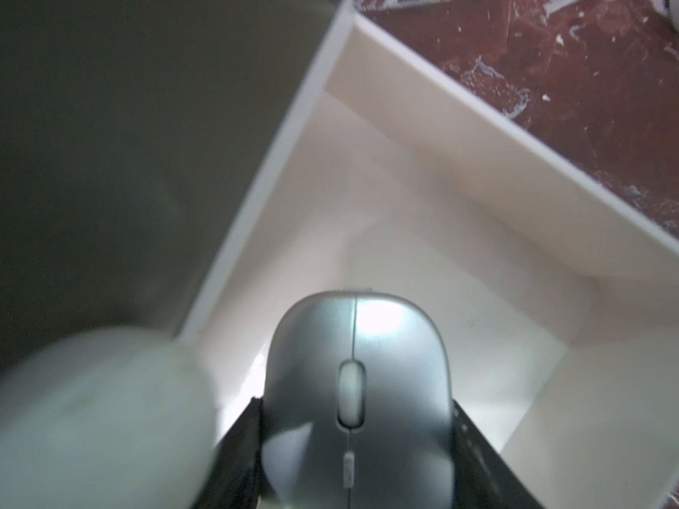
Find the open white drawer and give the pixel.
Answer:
[480, 145]

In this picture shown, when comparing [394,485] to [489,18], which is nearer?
[394,485]

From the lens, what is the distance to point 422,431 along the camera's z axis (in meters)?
0.066

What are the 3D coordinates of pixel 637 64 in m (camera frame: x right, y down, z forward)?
(0.213, -0.126, 0.192)

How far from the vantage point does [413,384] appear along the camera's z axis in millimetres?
69

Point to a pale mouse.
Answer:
(82, 418)

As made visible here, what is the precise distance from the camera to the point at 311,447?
2.62 inches

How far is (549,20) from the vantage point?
19.9 centimetres

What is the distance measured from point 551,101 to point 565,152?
3.6 cm

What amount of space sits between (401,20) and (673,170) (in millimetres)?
220

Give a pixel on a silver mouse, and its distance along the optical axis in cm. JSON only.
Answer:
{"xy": [357, 388], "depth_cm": 6.9}

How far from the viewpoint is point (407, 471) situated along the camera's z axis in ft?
0.212

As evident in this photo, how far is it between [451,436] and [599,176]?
0.733 ft

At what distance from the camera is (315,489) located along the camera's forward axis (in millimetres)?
65

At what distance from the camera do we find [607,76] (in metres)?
0.195

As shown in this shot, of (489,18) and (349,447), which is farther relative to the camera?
(489,18)

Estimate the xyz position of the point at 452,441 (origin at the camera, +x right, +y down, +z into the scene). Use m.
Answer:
(0.028, 0.044, 0.071)

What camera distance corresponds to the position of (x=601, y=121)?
0.642 ft
